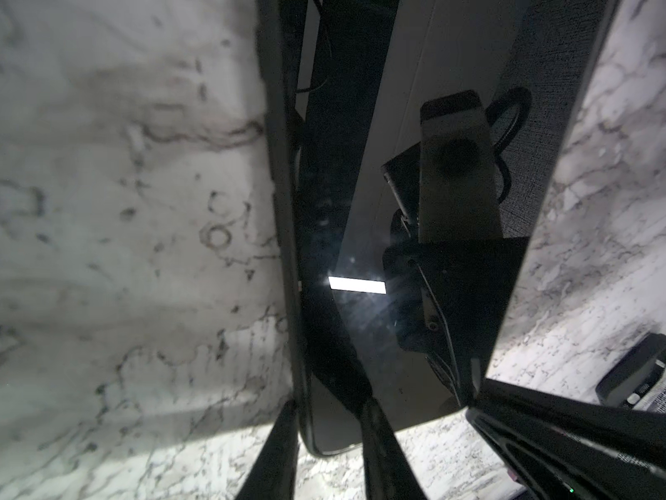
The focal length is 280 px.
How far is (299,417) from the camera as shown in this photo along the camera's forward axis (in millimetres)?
95

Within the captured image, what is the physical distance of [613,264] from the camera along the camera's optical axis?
0.158 metres

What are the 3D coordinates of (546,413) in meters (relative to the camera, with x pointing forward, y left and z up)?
(0.099, -0.076, -0.054)

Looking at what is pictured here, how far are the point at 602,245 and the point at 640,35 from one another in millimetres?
88

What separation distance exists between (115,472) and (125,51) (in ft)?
0.318

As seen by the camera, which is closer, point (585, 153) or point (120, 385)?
point (120, 385)

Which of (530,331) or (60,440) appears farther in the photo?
(530,331)

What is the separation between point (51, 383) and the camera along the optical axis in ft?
0.194

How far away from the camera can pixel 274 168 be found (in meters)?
0.061

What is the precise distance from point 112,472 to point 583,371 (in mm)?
299

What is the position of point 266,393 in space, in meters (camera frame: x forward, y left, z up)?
(0.088, 0.021, -0.043)

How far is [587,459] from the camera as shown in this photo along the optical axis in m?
0.085

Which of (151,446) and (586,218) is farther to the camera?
(586,218)

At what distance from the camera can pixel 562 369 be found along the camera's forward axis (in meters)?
0.197

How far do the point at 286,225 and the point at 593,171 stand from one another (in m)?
0.124

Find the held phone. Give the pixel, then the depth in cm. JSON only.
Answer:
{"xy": [371, 324], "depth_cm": 8.7}

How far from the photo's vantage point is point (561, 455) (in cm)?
8.8

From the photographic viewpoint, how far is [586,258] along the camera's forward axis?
14.1cm
